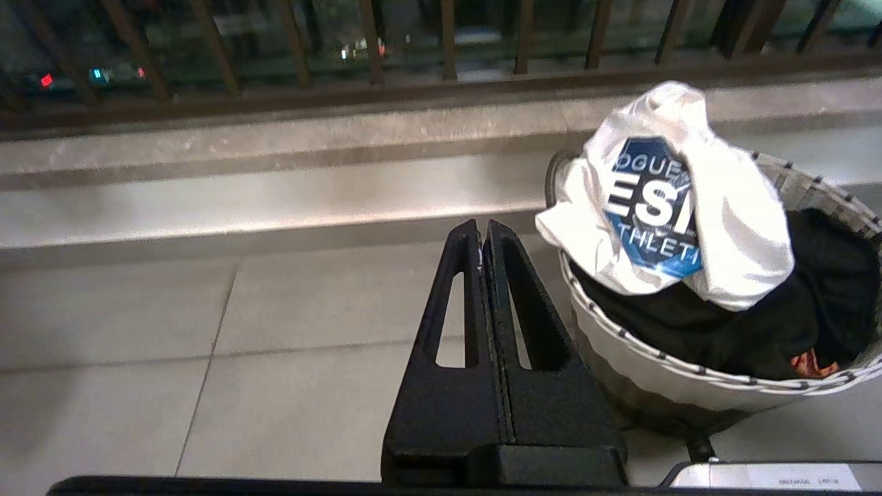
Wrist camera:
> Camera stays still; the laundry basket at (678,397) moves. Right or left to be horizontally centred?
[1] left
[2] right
1
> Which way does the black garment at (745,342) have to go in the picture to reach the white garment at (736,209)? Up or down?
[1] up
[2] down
1
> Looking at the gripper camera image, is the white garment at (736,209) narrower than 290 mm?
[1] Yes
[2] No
1
